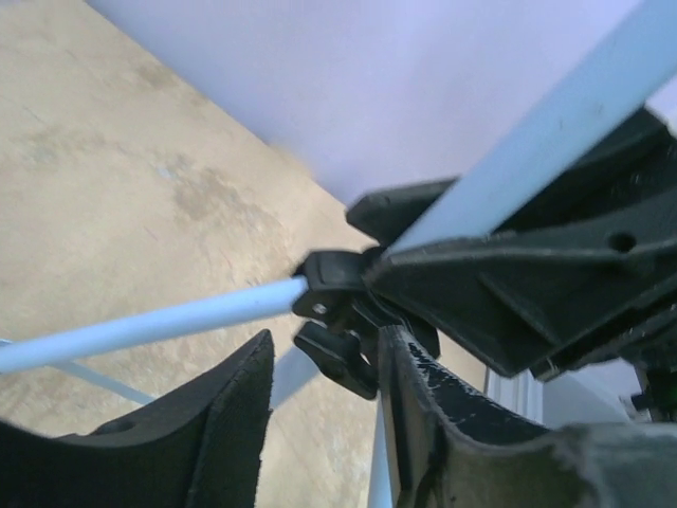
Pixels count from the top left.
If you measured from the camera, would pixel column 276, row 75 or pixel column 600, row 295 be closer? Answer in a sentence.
Pixel column 600, row 295 is the nearer one.
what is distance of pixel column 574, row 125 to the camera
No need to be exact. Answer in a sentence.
That's 117mm.
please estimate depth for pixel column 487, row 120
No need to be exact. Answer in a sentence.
That's 531mm.
